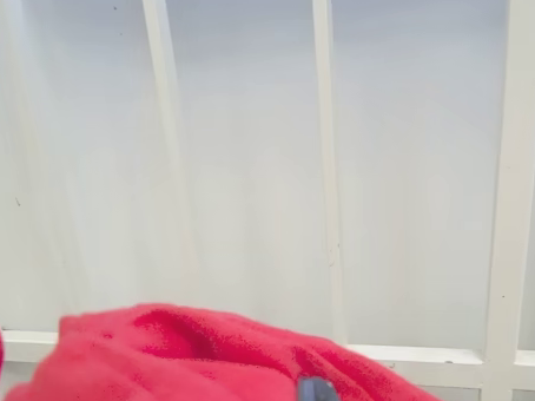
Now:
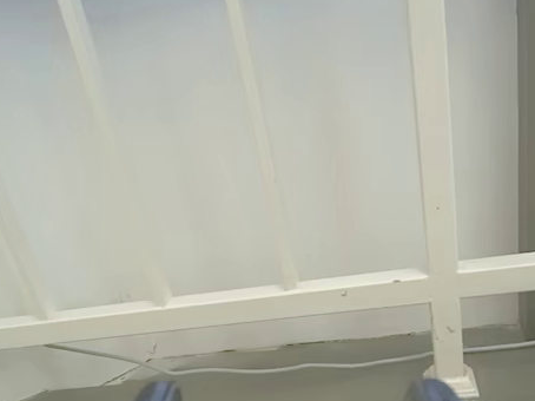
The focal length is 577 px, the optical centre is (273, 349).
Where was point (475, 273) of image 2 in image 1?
[532, 366]
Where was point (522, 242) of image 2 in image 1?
out of view
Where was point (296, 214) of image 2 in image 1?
[353, 271]
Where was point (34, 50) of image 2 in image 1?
[119, 75]
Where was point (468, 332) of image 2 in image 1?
out of view
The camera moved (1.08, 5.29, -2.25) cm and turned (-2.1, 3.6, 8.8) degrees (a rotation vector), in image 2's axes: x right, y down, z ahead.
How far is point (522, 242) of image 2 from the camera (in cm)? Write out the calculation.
Match in image 1: out of view, so can't triangulate
Estimated depth: about 95.1 cm
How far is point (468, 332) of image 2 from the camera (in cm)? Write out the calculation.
Match in image 1: out of view, so can't triangulate
Estimated depth: about 100.8 cm
